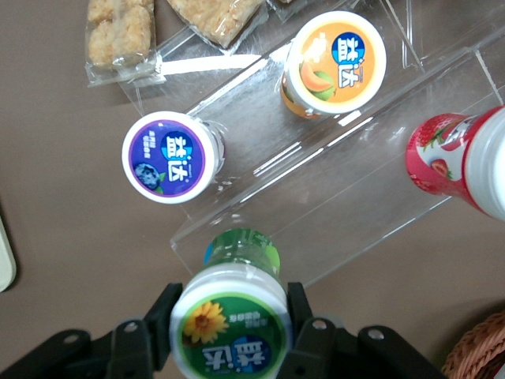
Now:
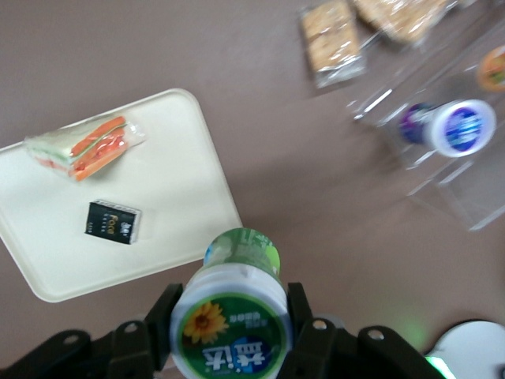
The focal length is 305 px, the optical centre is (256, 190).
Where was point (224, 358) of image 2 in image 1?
moved
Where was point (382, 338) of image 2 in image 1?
on the gripper
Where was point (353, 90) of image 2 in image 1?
[165, 103]
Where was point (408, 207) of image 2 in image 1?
hidden
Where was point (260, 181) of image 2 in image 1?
[44, 207]
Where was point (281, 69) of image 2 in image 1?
[72, 64]
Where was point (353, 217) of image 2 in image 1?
[165, 272]
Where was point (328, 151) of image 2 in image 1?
hidden
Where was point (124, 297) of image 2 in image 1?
out of view
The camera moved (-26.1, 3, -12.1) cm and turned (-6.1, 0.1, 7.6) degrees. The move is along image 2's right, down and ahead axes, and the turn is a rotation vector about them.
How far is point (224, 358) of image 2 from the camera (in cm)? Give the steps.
In image 1: it moved, so can't triangulate
Estimated depth ≈ 12.6 cm
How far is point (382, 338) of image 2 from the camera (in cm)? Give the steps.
In image 1: it moves with the camera, so can't triangulate
Estimated depth ≈ 9.6 cm
